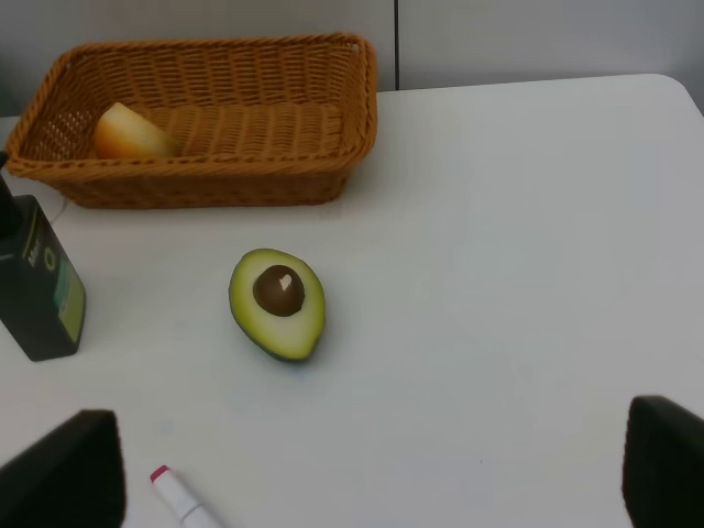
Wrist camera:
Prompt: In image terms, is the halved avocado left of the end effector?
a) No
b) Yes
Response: b)

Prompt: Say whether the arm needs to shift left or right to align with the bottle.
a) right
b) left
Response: b)

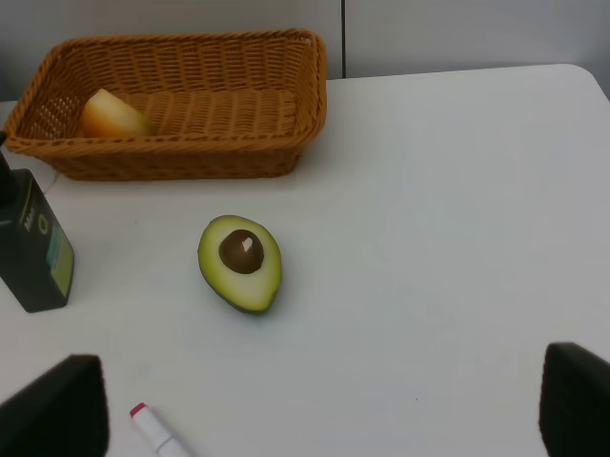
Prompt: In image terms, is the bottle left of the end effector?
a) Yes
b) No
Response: a)

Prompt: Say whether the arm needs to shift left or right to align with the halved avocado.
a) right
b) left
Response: b)

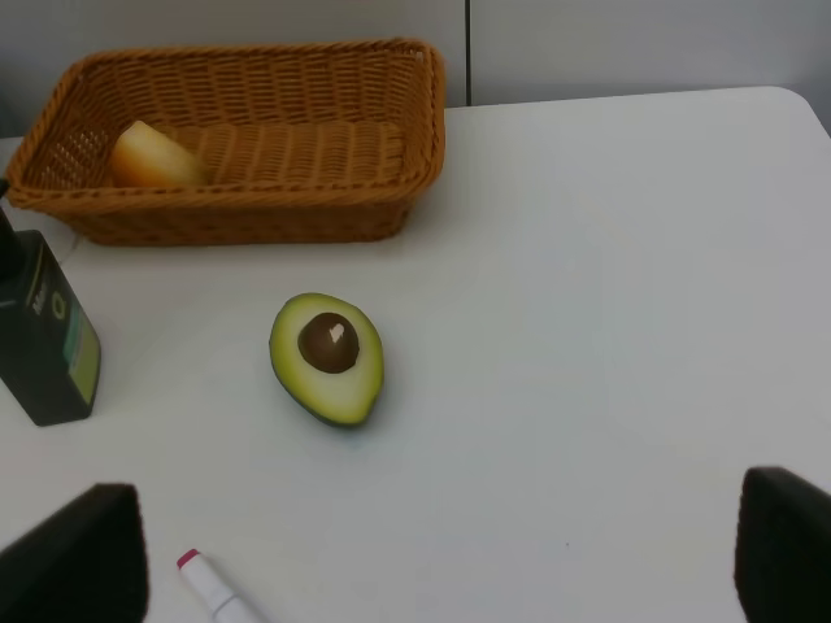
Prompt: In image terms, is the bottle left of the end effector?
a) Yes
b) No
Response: a)

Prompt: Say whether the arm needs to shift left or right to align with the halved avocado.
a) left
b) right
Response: a)

